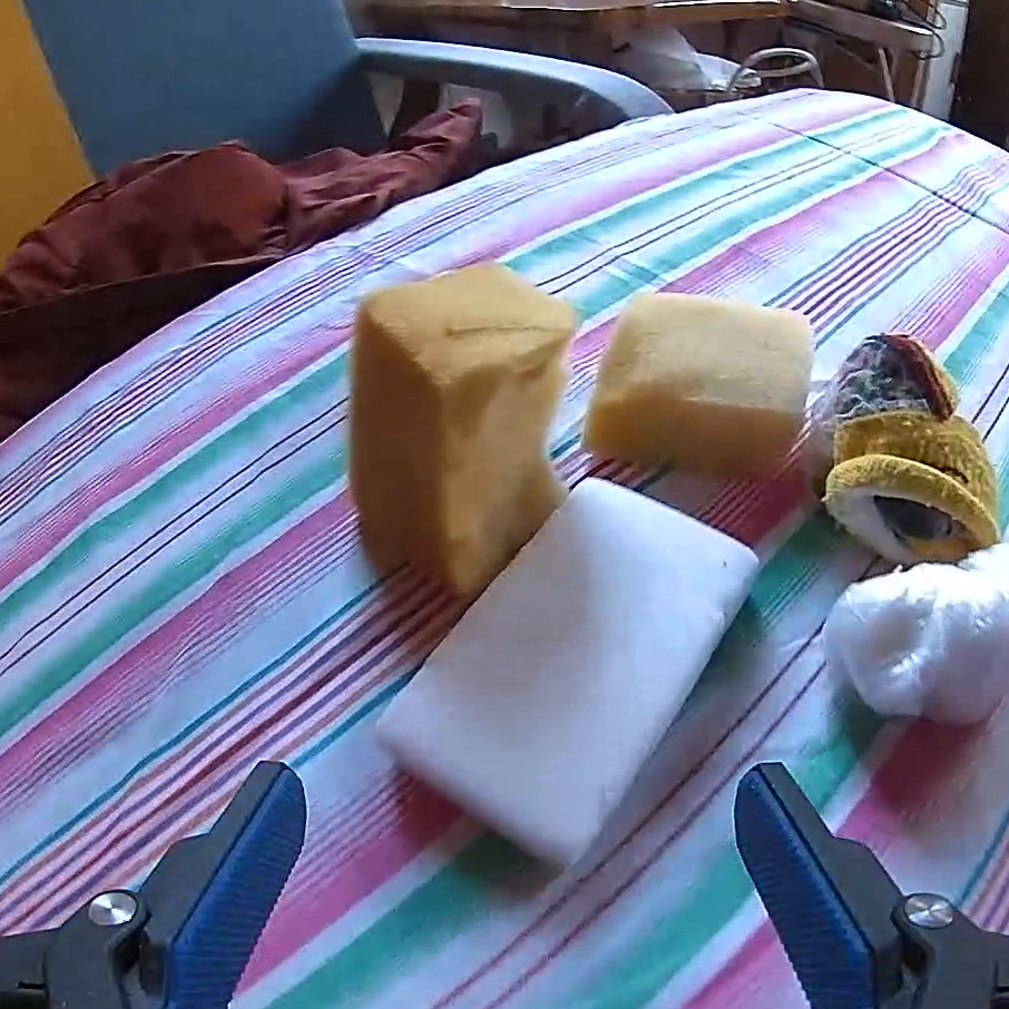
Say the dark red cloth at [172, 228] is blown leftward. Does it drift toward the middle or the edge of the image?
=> The edge
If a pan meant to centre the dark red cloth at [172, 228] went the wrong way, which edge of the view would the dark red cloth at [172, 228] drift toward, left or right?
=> Left
